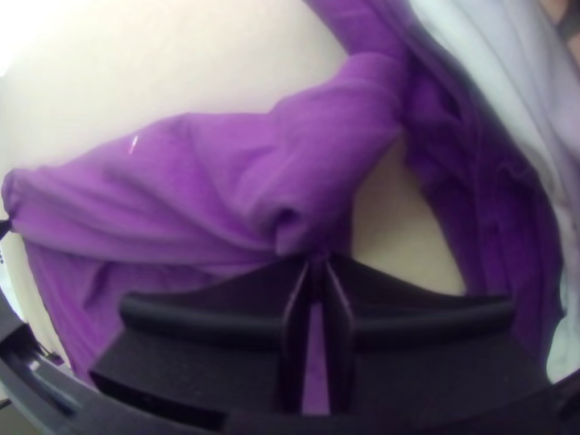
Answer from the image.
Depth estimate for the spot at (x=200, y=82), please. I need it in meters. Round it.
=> 0.15 meters
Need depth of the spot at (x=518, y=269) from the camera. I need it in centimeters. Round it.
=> 8 centimeters
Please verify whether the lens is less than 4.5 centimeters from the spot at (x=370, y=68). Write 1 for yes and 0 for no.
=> 0
